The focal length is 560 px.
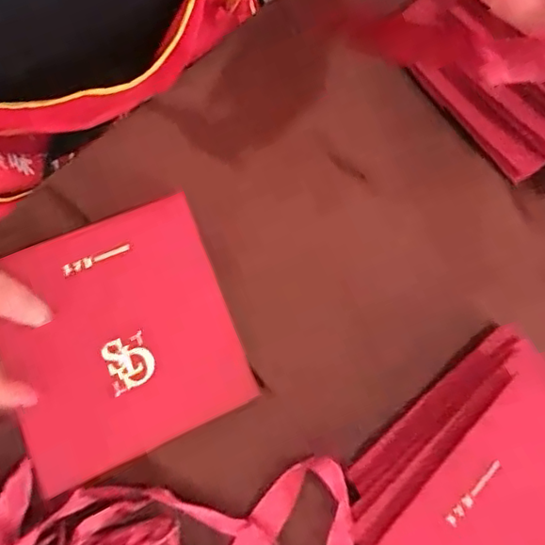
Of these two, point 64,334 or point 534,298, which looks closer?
point 64,334

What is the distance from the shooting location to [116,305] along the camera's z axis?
1.163 feet

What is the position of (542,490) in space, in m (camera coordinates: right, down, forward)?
(0.144, 0.114, 0.360)

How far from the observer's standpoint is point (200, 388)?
0.37 m

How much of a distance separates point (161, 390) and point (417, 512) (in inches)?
6.16

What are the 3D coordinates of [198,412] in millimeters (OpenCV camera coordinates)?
(-49, 84, 370)

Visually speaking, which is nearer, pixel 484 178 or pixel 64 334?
pixel 64 334

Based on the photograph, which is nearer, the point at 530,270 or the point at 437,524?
the point at 437,524

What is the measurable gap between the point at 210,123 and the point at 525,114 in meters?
0.21

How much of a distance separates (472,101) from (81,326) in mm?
299

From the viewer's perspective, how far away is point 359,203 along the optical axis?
404mm

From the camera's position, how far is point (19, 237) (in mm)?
369

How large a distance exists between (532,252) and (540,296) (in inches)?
1.14

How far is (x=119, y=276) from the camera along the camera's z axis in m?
0.36

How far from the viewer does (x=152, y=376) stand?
359 mm

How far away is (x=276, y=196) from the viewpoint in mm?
400

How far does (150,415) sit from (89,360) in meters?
0.05

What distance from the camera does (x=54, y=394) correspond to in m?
0.34

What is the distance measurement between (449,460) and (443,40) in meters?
0.26

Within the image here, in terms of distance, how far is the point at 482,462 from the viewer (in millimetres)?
352

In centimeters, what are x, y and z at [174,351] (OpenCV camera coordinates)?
(-6.3, 4.7, 36.5)
